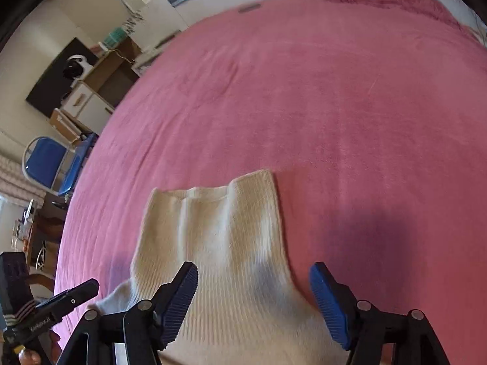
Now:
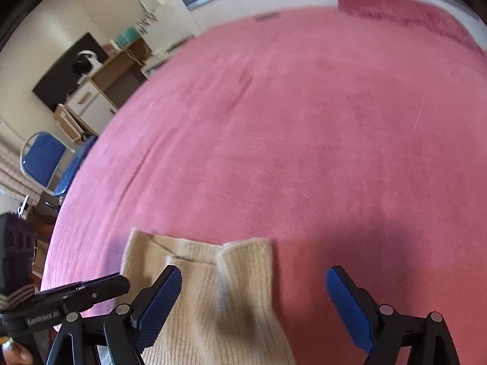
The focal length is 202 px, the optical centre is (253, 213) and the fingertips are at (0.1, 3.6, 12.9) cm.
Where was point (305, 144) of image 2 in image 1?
[280, 112]
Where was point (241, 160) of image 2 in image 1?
[233, 129]
